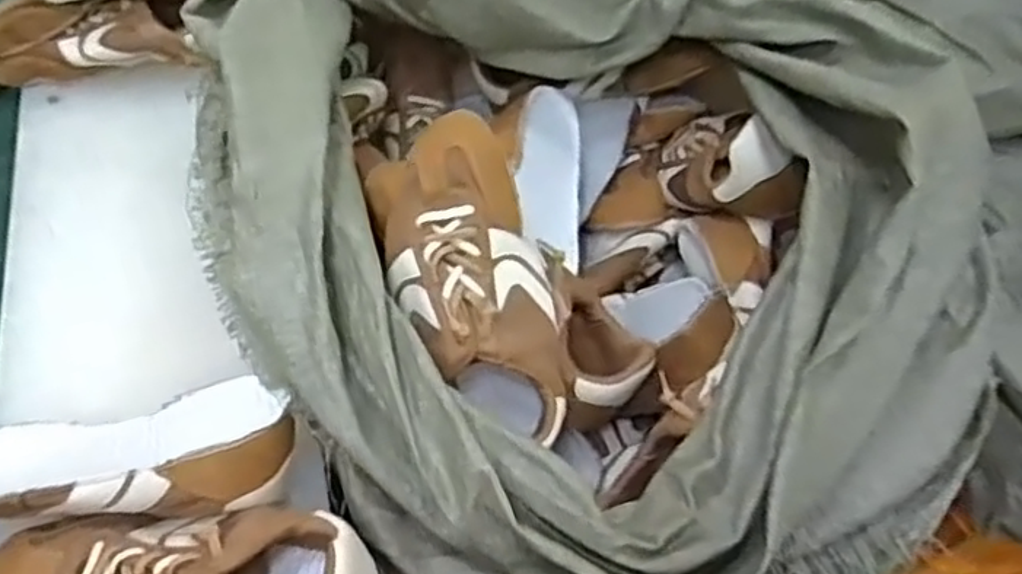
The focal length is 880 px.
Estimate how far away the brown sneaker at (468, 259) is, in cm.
62.7
